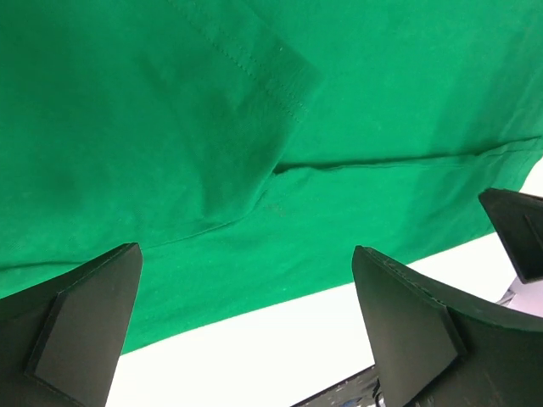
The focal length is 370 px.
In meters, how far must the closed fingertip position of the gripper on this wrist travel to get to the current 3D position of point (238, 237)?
0.092

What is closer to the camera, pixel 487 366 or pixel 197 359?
pixel 487 366

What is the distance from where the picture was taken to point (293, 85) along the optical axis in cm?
20.5

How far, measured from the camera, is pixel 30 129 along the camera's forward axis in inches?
5.63

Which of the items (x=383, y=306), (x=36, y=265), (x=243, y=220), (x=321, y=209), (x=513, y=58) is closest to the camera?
(x=383, y=306)

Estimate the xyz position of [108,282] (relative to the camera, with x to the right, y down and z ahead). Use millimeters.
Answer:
(-51, 25, 112)

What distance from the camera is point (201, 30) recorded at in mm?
162

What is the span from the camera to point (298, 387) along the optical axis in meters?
0.412

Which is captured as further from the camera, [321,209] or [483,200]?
[483,200]

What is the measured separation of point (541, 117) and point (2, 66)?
19.18 inches

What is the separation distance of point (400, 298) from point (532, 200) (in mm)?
268

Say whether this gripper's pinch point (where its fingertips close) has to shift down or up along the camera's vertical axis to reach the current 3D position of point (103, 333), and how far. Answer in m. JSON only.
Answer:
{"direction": "down", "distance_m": 0.021}

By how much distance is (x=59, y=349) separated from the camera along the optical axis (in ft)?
0.273

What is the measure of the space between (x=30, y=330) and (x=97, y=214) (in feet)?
0.371

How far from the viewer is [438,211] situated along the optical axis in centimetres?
38.3

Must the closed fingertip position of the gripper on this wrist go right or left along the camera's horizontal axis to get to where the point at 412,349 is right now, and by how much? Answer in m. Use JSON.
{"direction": "right", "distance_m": 0.048}

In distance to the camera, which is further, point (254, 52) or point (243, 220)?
point (243, 220)

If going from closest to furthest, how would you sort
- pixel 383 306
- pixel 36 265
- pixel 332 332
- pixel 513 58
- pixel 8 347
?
1. pixel 8 347
2. pixel 383 306
3. pixel 36 265
4. pixel 513 58
5. pixel 332 332

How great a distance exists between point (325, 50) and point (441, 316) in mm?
167

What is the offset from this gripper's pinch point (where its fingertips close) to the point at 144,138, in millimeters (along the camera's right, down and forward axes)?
(-50, -50, 23)

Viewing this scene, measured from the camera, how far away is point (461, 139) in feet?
1.113

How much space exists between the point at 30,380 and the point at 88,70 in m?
0.119

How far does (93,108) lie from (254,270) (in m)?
0.158

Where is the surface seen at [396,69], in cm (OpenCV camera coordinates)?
(8.2, -8.8, 24.6)

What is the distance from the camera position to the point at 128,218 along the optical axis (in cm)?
18.8

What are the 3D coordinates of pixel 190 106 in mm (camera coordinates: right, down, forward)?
(-40, -47, 177)

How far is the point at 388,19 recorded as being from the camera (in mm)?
221
